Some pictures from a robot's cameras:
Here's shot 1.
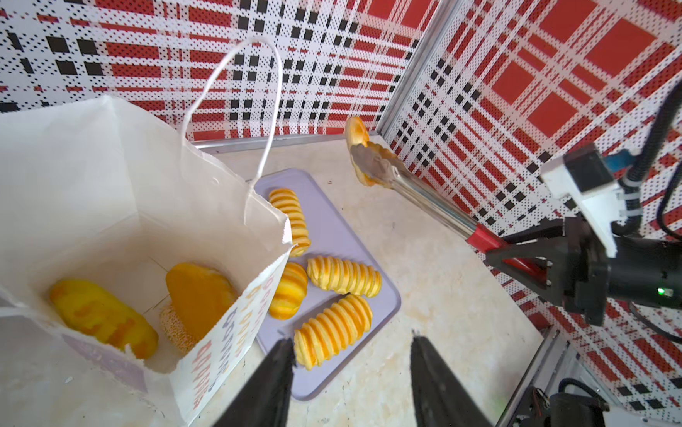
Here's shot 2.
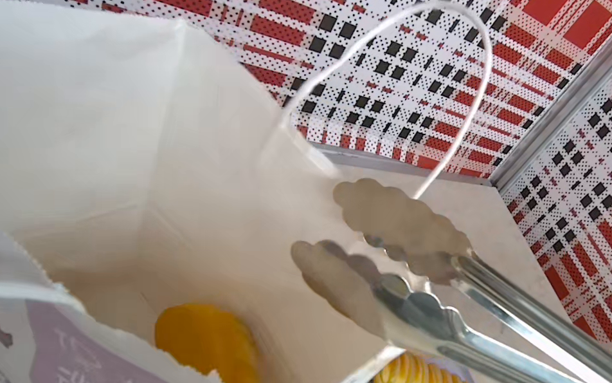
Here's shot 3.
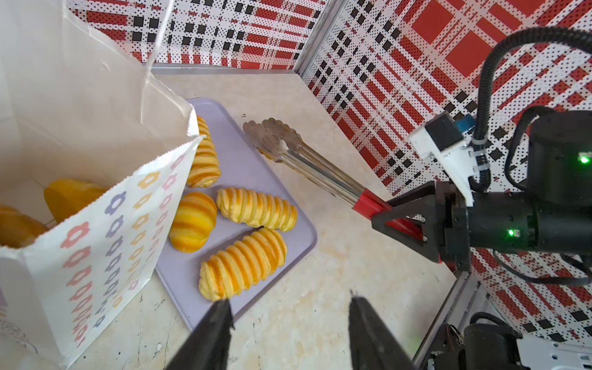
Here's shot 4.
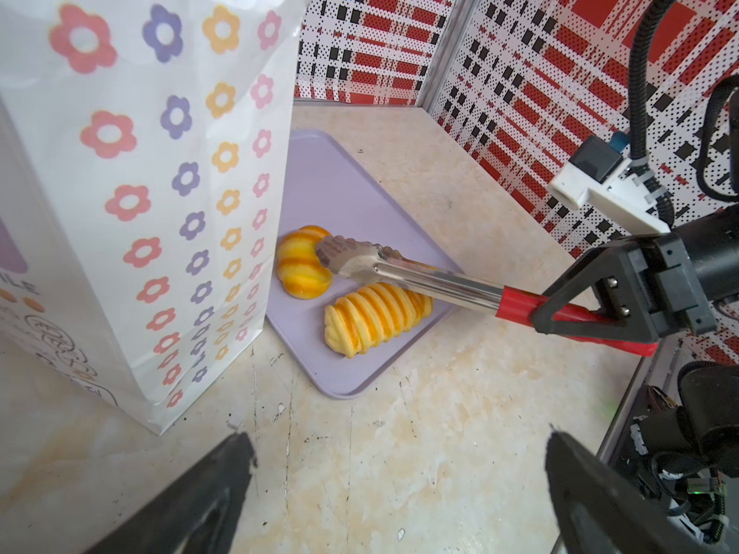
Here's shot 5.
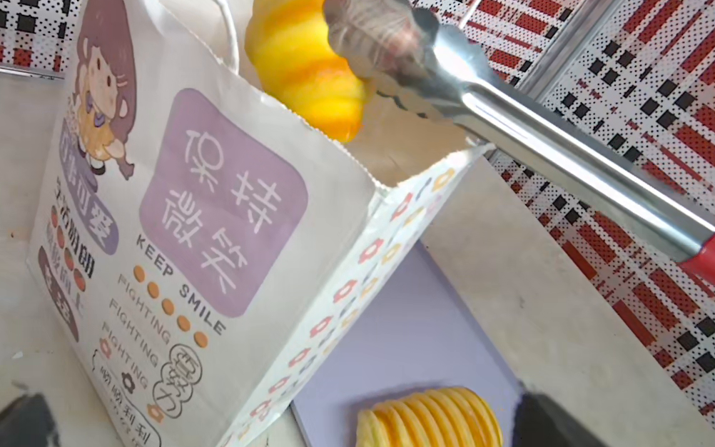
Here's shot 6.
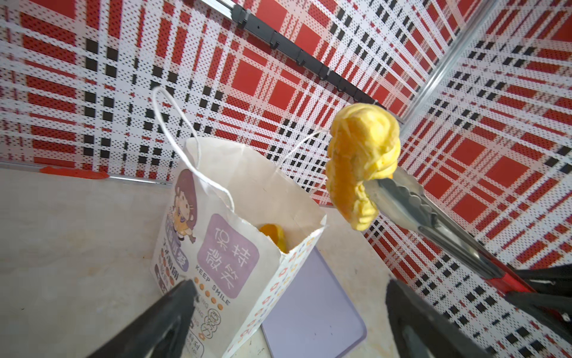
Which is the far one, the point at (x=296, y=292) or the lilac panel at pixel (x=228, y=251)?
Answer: The point at (x=296, y=292).
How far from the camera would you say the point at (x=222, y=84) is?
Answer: 53.3 cm.
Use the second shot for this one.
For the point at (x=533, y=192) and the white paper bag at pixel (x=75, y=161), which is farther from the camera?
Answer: The point at (x=533, y=192).
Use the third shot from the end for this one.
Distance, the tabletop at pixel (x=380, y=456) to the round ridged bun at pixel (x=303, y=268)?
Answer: 19.0 cm.
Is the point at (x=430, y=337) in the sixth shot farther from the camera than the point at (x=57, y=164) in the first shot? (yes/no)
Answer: No.
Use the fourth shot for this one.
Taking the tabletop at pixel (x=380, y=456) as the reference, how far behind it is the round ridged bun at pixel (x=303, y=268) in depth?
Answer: 4.9 cm.
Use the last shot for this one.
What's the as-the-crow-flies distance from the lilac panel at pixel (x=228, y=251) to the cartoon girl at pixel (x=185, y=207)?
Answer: 8.5 cm.
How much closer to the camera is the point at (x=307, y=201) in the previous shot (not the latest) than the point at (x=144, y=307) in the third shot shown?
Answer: 15.8 cm.
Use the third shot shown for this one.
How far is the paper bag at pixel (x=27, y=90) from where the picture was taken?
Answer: 24.8 cm.
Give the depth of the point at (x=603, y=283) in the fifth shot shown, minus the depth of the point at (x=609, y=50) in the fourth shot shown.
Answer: 36.8 cm.
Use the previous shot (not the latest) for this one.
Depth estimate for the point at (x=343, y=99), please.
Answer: 22.0 cm.
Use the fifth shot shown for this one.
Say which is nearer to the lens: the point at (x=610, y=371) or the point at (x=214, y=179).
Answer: The point at (x=214, y=179).
